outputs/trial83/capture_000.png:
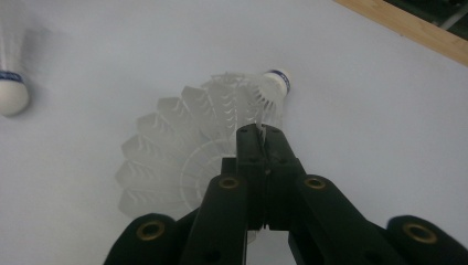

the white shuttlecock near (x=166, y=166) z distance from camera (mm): 161
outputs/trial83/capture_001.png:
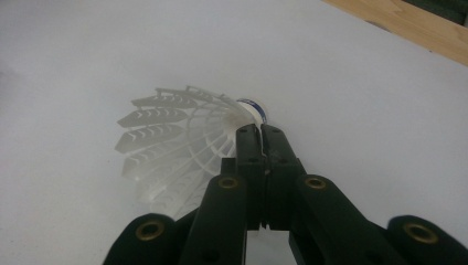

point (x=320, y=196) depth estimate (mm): 66
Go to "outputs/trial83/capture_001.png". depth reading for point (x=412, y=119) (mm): 199
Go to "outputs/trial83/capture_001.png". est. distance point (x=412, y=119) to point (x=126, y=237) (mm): 229
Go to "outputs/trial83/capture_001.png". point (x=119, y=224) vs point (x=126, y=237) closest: point (x=126, y=237)
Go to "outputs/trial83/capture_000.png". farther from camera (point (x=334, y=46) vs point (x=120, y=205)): point (x=334, y=46)
